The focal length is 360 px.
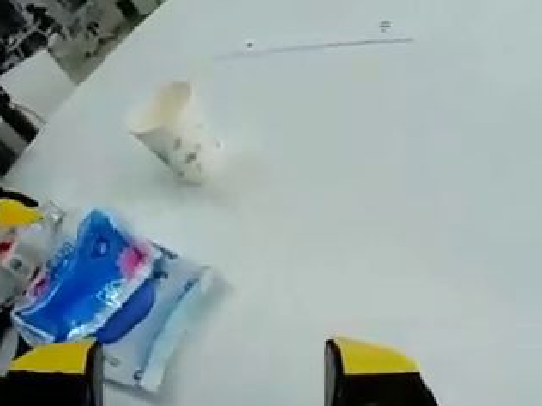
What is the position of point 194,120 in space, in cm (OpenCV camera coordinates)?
(-6.4, -7.0, 29.8)

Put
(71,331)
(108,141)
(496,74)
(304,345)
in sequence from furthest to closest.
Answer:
(108,141) > (496,74) > (71,331) > (304,345)

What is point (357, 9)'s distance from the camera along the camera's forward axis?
1.422 ft

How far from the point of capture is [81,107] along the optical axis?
2.118 ft

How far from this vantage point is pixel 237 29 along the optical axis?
1.777 ft

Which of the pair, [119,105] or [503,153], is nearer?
[503,153]

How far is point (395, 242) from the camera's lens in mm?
230

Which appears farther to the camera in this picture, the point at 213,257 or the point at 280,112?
the point at 280,112

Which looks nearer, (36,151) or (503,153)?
(503,153)

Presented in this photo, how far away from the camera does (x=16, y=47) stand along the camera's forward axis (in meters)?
4.052

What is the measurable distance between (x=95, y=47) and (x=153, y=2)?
1024 millimetres

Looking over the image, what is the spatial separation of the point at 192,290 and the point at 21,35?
581.6cm

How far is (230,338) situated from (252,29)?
1.509 feet

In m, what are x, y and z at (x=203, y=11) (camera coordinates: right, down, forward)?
(-0.133, -0.414, 0.692)

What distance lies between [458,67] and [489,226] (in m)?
0.172

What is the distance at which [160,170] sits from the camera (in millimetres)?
387

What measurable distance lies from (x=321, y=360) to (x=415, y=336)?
57mm

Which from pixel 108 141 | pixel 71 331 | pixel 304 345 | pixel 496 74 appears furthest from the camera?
pixel 108 141

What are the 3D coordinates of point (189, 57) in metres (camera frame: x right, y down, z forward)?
(-0.129, -0.241, 0.552)

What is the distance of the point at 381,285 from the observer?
0.710 feet

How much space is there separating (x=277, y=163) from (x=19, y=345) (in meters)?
0.310

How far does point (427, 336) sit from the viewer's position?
185 mm

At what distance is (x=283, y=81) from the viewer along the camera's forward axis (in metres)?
0.393
